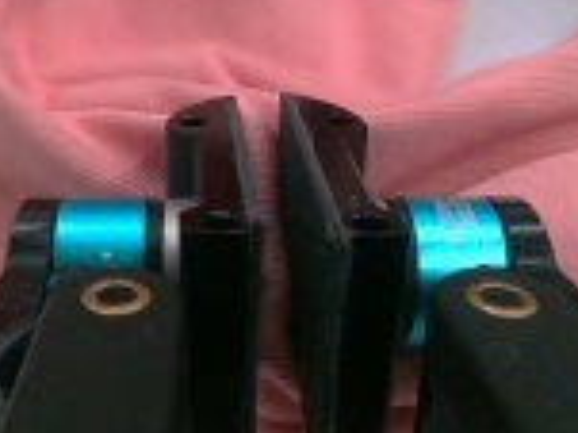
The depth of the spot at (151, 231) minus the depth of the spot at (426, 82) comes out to -9.2 centimetres.
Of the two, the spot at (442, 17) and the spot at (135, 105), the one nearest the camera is the spot at (135, 105).
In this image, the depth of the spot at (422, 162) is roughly 14.3 centimetres.
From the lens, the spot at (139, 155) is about 13.1 centimetres away.
